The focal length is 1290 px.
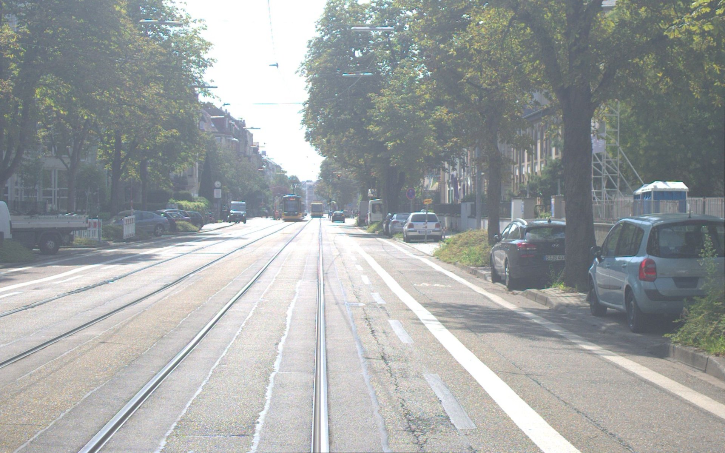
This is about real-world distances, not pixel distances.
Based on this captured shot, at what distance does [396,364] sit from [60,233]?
3164 cm

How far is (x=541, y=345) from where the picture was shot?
1574 cm

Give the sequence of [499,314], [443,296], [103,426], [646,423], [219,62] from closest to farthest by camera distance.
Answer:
1. [103,426]
2. [646,423]
3. [499,314]
4. [443,296]
5. [219,62]

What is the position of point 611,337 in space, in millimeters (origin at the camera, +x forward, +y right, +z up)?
(17210, 3351, -1531)

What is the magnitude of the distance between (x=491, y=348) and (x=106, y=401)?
19.3 feet

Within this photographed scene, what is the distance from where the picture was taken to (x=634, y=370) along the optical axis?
44.5ft

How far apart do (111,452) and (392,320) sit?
10181 mm

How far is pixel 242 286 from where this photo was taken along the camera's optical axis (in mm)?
25658

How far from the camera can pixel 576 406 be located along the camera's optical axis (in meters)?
10.6

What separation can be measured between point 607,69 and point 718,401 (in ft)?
40.0

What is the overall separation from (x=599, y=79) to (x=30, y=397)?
602 inches

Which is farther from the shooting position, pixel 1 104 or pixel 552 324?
pixel 1 104

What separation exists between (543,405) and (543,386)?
1.26 meters

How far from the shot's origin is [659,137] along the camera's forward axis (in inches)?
2271

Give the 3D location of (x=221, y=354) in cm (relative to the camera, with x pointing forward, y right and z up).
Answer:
(1367, -146, -140)

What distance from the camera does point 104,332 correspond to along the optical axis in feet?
51.6

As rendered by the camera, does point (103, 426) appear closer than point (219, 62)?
Yes

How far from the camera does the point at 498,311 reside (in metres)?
21.2

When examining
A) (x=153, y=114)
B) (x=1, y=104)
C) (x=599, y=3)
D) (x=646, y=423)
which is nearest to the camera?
(x=646, y=423)

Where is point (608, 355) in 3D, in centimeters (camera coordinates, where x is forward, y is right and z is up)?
(1491, 287, -153)

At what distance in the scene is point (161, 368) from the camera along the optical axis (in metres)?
12.5

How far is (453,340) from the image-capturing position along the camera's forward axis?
1577 centimetres

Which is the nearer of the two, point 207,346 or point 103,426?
point 103,426
